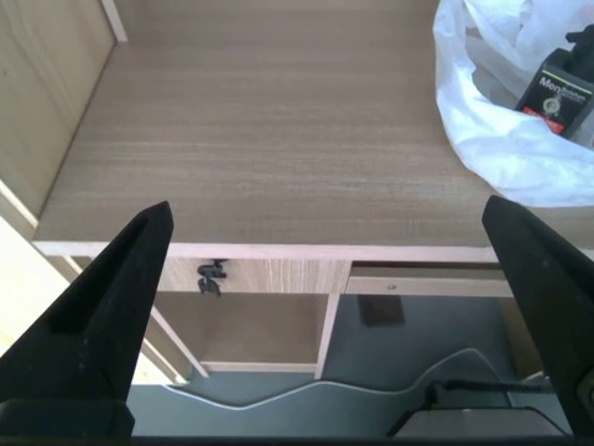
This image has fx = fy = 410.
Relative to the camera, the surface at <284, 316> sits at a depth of 950 mm.
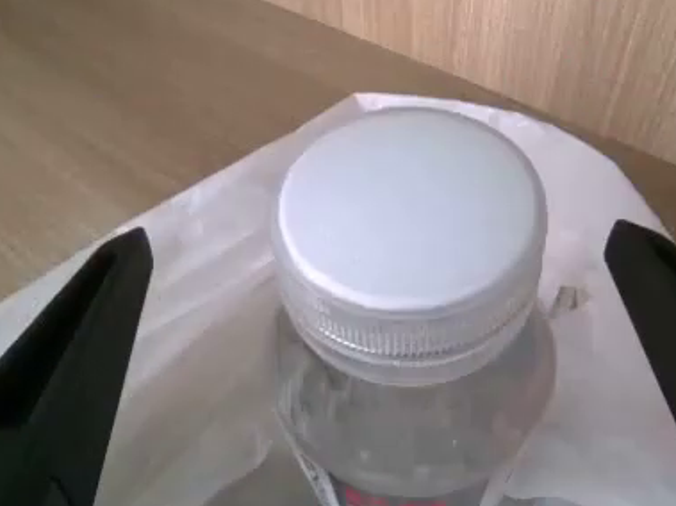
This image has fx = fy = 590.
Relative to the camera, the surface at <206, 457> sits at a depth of 245 mm.
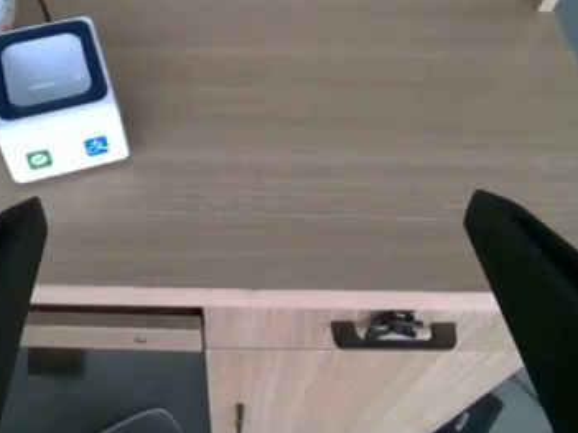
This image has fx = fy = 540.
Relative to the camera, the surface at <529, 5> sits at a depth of 647 mm.
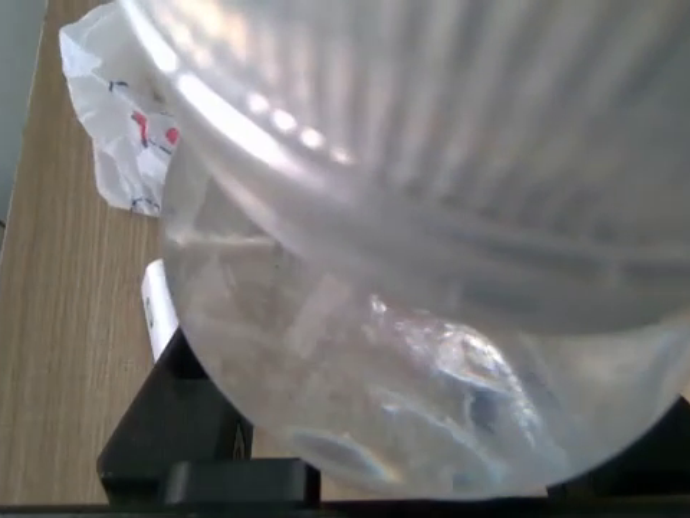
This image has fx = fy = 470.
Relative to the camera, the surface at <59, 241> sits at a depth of 303 mm.
